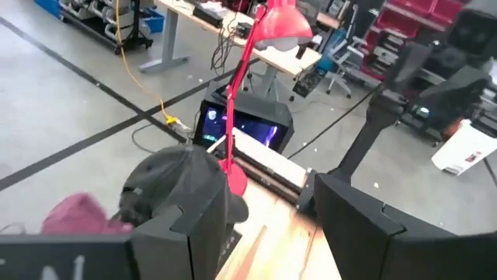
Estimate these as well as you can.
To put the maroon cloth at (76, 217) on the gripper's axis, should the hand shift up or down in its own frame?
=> For pointing at the maroon cloth at (76, 217), the required vertical shift in the tool frame is down.
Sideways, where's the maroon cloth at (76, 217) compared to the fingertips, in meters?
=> The arm's lateral step to align the jaws with the maroon cloth at (76, 217) is 0.17 meters to the left.
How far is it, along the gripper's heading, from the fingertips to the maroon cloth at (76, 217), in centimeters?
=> The remaining forward travel before the fingers are even with the maroon cloth at (76, 217) is 10 centimeters.
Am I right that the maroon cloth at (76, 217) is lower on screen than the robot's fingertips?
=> Yes.
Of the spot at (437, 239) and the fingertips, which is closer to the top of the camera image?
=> The fingertips are closer to the top edge than the spot at (437, 239).
